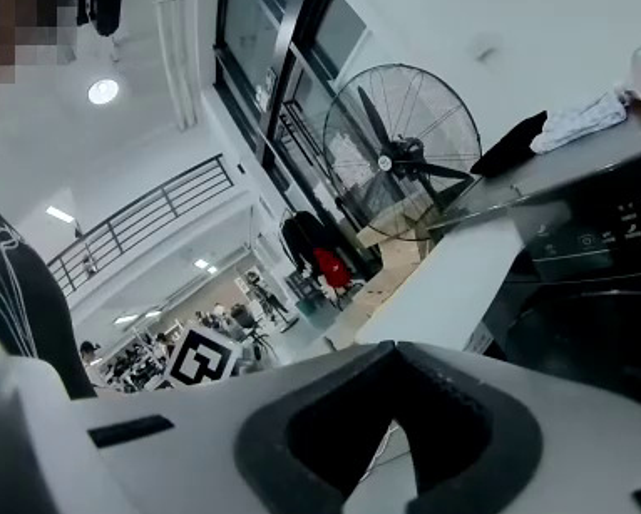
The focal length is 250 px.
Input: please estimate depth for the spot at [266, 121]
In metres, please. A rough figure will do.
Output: 3.2
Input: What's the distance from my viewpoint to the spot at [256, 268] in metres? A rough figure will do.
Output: 5.5
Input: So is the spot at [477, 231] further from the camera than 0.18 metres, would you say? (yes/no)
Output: yes
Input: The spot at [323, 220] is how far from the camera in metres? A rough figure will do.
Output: 3.7
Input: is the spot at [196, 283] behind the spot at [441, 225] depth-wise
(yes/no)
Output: yes
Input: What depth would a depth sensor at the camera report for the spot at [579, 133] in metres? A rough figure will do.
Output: 0.2
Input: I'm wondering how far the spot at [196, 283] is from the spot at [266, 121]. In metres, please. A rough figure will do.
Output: 3.6
